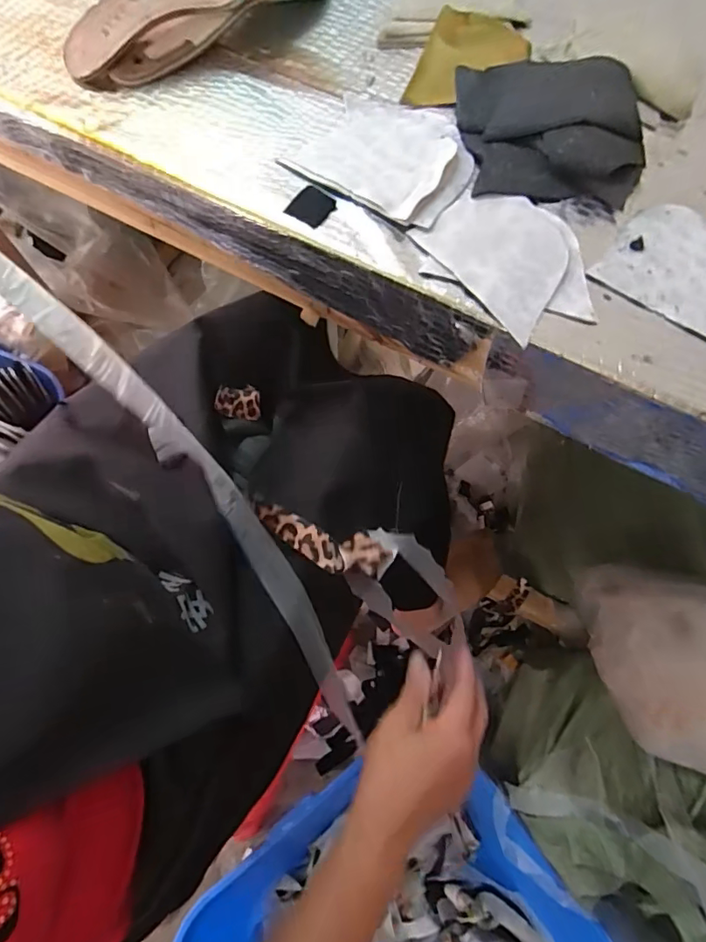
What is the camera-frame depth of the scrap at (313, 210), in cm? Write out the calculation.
Edges: (295, 195), (328, 218)
Physical span parallel to the image plane: about 3.0 cm
Span in pixels = sqrt((328 - 295)^2 + (218 - 195)^2) = 40 px
Focal length: about 510 px
Distance = focal length * physical span / span in pixels = 510 * 3.0 / 40 = 38.2 cm
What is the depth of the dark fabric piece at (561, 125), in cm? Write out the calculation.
Edges: (460, 134), (642, 134)
Physical span parallel to the image plane: about 14.0 cm
Span in pixels = 642 - 460 = 182 px
Distance = focal length * physical span / span in pixels = 510 * 14.0 / 182 = 39.2 cm
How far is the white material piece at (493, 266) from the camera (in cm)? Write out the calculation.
Edges: (462, 195), (594, 323)
Physical span parallel to the image plane: about 13.0 cm
Span in pixels = sqrt((594 - 462)^2 + (323 - 195)^2) = 184 px
Distance = focal length * physical span / span in pixels = 510 * 13.0 / 184 = 36.0 cm
